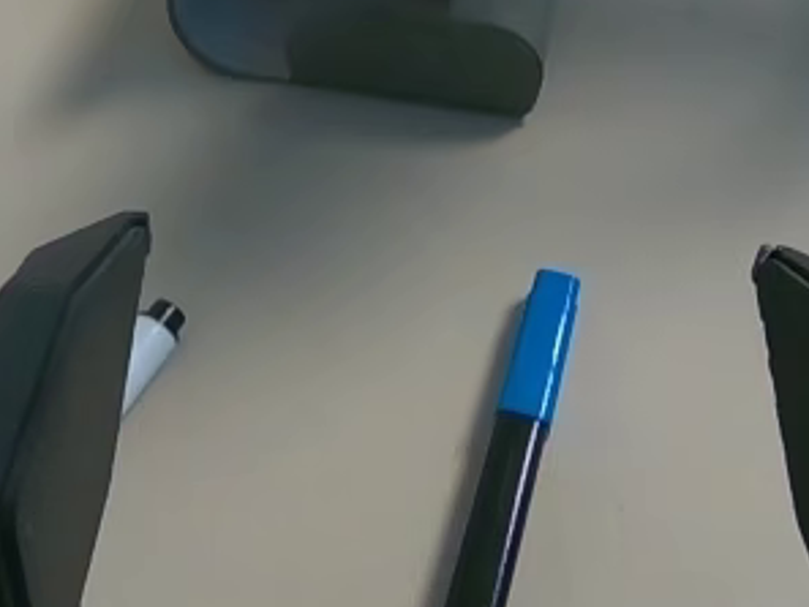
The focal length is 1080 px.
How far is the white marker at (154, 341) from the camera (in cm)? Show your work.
Real size ≈ 1.9 cm
Endpoints: (141, 396), (164, 301)
Apparent size = √((164 - 141)² + (396 - 301)²) = 98 px
Distance = focal length · real size / apparent size = 1080 · 1.9 / 98 = 20.9 cm
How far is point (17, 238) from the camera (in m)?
0.235
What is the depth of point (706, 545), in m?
0.189
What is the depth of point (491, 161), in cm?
24.5
